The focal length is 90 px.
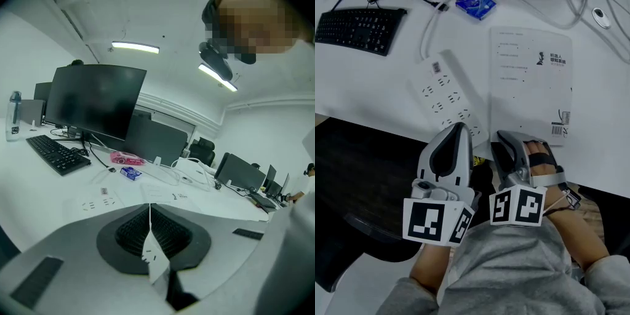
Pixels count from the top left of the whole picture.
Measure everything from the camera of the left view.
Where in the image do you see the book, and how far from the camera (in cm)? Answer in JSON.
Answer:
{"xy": [168, 196], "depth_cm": 30.4}

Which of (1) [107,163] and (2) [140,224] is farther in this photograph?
(1) [107,163]

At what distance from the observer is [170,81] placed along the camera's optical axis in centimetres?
267.2

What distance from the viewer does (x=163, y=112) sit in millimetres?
3411

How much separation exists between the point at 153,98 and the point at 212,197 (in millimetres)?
3268

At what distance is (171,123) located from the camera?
3.645 m

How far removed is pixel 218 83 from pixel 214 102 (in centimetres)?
86.6

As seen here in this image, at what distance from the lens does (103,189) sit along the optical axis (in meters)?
0.192

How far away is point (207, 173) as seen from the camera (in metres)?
0.867

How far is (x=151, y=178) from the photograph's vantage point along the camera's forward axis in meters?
0.407

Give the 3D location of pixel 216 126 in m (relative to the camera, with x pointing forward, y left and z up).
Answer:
(3.257, -2.300, 1.201)

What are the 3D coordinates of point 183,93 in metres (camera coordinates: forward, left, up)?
(2.838, -0.942, 2.203)

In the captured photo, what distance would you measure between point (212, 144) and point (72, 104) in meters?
1.821

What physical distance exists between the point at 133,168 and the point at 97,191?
0.213 m

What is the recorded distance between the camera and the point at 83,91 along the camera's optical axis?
327 millimetres

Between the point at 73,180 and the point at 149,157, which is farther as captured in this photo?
the point at 149,157

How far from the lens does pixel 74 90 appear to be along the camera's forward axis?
12.43 inches

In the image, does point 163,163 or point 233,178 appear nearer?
point 163,163
